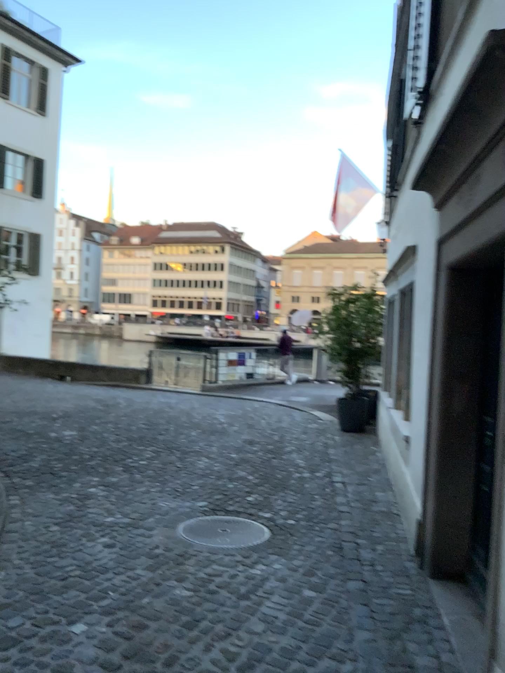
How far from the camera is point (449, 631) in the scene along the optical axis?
2.94 meters

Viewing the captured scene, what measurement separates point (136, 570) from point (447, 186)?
115 inches

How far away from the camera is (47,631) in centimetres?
266

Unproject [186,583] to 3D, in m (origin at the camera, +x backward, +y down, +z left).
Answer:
(-3.29, 1.48, 0.38)

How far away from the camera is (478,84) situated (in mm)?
2242

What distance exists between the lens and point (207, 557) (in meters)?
3.70

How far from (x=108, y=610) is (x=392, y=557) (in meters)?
1.99

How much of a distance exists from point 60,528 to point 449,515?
263 centimetres

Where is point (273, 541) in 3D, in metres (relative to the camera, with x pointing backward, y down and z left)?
(-4.07, 1.53, -0.16)

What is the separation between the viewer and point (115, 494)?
482cm

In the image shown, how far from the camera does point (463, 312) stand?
3.55 meters

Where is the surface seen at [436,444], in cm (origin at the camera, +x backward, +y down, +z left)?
(-357, 73, -117)

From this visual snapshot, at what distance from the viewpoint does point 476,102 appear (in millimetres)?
2404

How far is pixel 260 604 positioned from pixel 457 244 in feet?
7.38

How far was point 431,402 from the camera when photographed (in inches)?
145

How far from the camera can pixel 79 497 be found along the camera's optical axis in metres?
4.66
